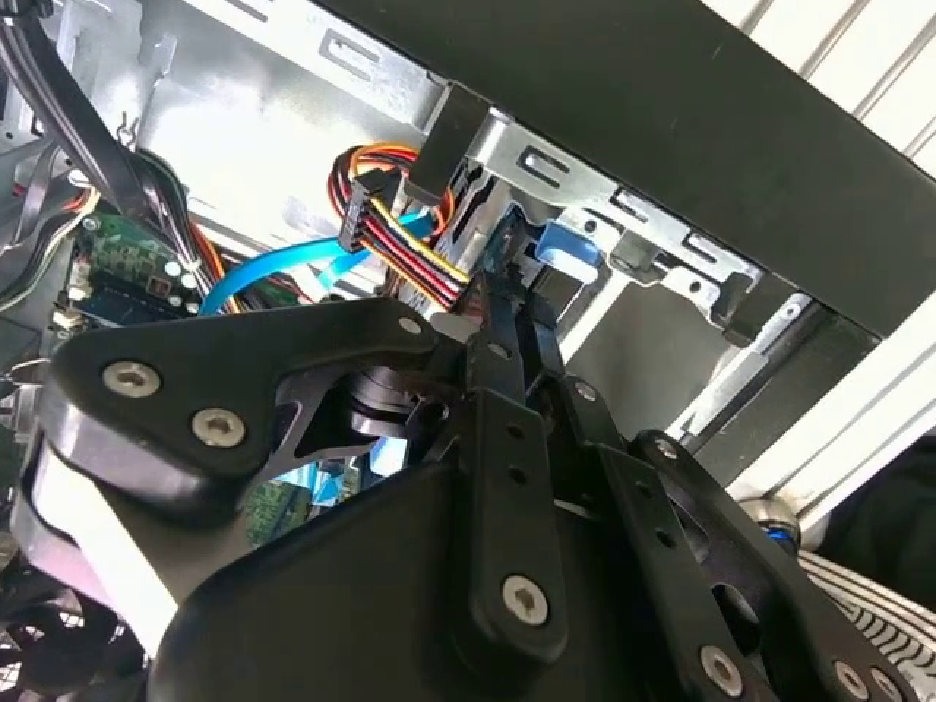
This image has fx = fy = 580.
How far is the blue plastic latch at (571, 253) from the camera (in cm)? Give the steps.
Real size ≈ 1.6 cm
Opposite edges: (541, 238), (598, 267)
Apparent size = √((598 - 541)² + (267 - 238)²) = 64 px
Distance from the camera = focal length · real size / apparent size = 580 · 1.6 / 64 = 14.5 cm
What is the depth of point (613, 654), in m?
0.070
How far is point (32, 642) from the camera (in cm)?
32.5
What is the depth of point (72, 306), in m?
0.285
